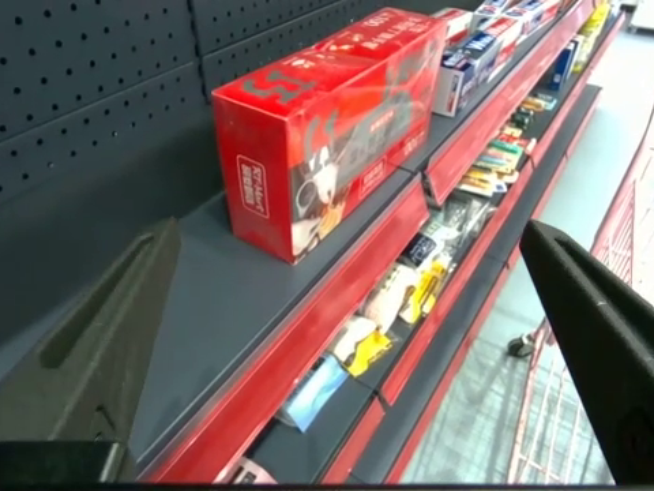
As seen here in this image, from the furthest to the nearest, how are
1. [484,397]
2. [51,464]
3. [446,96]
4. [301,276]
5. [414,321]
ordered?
[484,397], [414,321], [446,96], [301,276], [51,464]

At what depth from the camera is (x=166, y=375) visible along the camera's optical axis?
0.292 m

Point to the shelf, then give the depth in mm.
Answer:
[292,295], 336 mm

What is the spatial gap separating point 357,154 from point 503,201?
84.4 cm

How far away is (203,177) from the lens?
44.8cm

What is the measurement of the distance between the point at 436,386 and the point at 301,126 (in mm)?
1041

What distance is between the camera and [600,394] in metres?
0.094

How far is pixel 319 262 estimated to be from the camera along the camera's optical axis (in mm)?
361

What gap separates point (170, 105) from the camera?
55.2 centimetres

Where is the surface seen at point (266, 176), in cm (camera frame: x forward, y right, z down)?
(31.3, -4.2, -4.7)

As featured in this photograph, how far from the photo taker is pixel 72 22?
1.479 ft

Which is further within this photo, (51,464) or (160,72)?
(160,72)

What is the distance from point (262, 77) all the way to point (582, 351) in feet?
0.918

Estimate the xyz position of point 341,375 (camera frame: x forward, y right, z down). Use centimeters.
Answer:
(75.3, 2.4, 21.9)

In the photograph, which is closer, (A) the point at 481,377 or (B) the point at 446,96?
(B) the point at 446,96

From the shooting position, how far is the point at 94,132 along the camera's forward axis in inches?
19.22

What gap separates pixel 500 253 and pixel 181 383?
138.4cm

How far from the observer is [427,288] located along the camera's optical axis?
86.0cm
